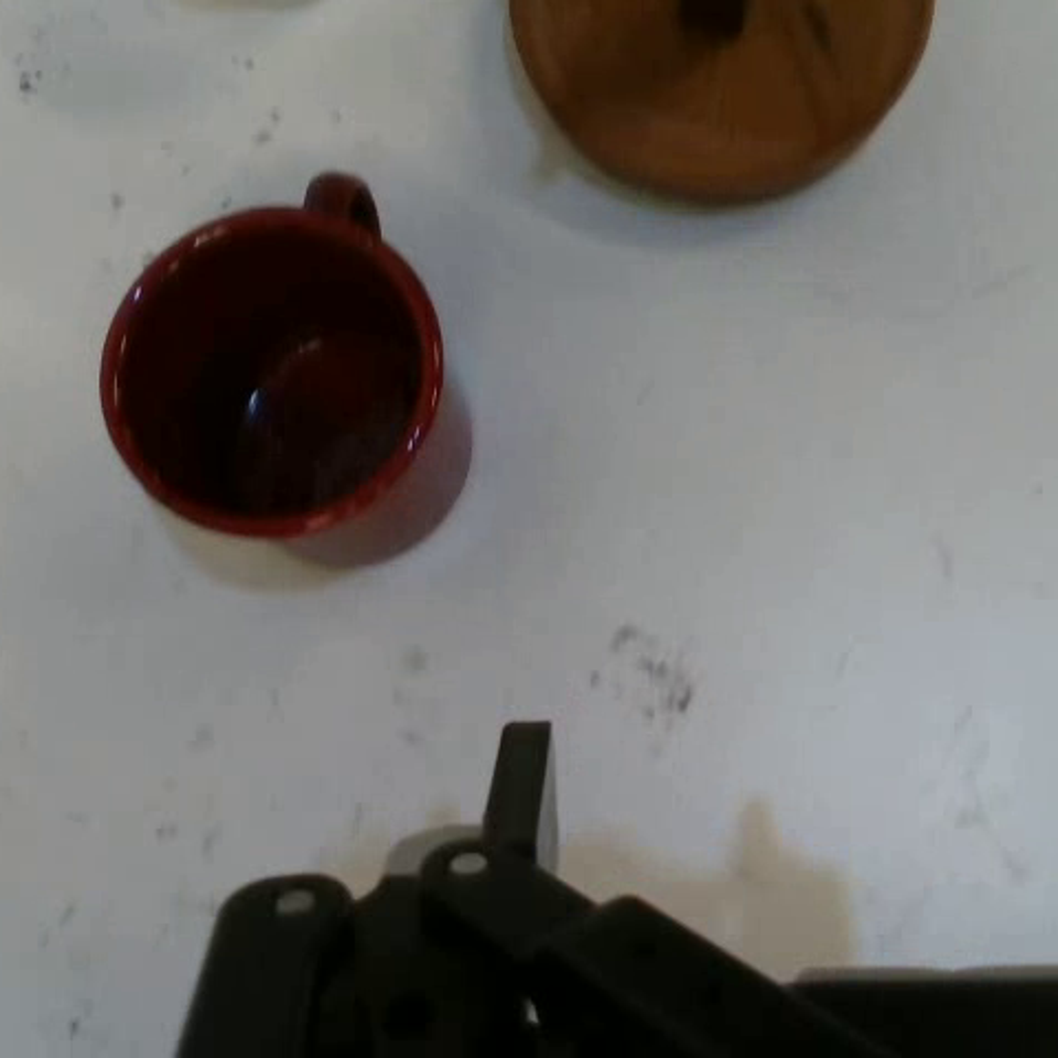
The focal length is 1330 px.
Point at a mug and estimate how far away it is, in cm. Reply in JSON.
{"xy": [276, 353], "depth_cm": 47.5}
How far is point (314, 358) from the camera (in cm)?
47.9
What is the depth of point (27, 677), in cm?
46.4
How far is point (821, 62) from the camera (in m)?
0.476
